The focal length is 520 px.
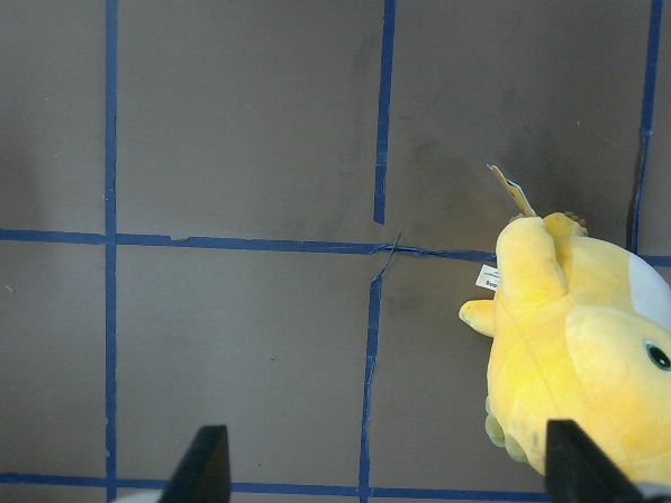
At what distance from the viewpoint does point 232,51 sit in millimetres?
454

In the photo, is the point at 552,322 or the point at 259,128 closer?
the point at 552,322

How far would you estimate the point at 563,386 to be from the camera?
11.51 inches

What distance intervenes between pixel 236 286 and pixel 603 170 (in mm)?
346

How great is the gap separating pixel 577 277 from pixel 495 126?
0.587ft

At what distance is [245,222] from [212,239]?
0.033 meters

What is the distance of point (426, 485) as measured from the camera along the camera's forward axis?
1.629 feet

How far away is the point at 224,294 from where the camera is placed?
1.570 feet

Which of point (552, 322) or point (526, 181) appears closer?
point (552, 322)

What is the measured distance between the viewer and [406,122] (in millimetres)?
459

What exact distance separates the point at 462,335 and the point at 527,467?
0.145 metres

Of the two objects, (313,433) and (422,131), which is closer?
(422,131)

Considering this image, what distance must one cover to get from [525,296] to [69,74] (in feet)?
1.376

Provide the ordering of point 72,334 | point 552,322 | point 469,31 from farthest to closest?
point 72,334 → point 469,31 → point 552,322

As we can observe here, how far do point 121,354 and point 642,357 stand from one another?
420mm

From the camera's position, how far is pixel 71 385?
1.608 ft

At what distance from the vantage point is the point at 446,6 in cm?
44.7

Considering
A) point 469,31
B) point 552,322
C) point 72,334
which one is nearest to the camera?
point 552,322

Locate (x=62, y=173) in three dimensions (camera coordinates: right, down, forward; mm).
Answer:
(-244, -70, 468)

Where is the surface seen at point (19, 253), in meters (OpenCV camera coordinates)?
(-0.286, 0.001, 0.477)

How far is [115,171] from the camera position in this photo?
1.534 feet

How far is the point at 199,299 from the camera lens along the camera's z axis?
479 millimetres

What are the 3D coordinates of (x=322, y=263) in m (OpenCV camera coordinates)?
(-0.012, 0.011, 0.474)
